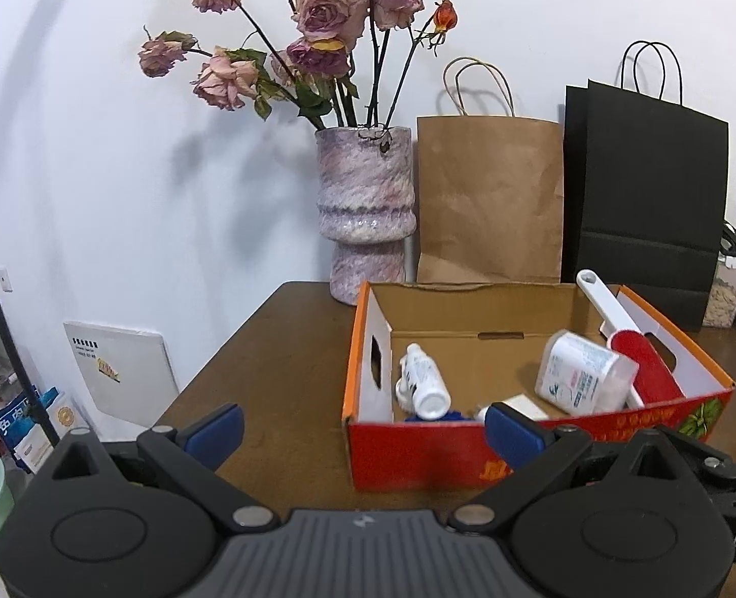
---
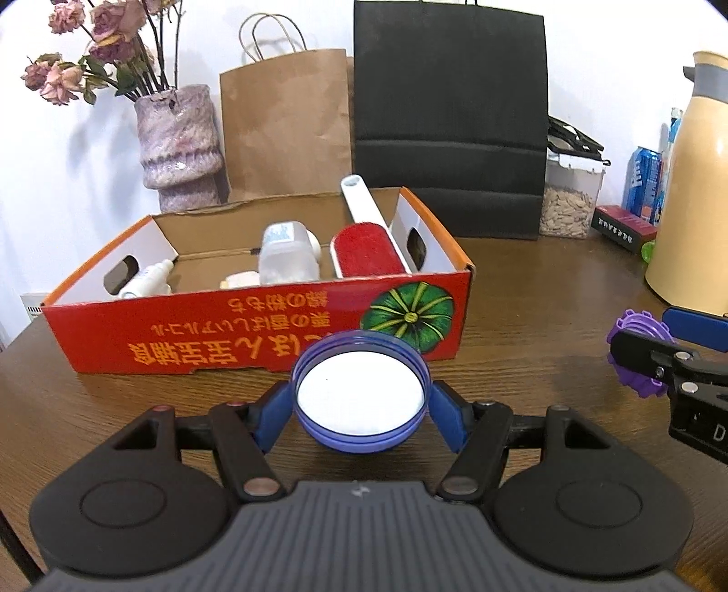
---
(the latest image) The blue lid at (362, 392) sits 6.1 inches from the camera.
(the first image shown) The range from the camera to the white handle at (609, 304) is 13.9 inches.
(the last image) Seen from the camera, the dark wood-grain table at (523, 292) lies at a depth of 12.2 inches.
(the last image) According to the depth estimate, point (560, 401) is 7.5 inches from the camera.
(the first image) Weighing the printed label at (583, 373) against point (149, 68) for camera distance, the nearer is the printed label at (583, 373).
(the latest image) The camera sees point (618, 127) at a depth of 16.5 inches.
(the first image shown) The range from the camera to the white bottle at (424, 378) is 11.4 inches.
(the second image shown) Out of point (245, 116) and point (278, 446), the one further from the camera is point (245, 116).
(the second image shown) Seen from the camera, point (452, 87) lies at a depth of 13.7 inches.
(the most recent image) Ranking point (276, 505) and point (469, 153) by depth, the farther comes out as point (469, 153).
